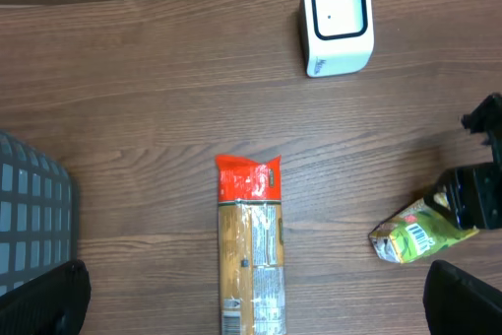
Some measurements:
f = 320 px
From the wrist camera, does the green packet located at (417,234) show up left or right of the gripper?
Right

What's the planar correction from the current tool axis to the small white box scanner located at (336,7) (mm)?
111 mm to the right, then 75 mm up

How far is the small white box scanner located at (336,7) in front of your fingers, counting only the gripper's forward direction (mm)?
405 mm

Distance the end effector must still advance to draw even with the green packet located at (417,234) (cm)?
23.5 cm

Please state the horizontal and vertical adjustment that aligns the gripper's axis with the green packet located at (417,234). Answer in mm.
197 mm to the right, then 168 mm down

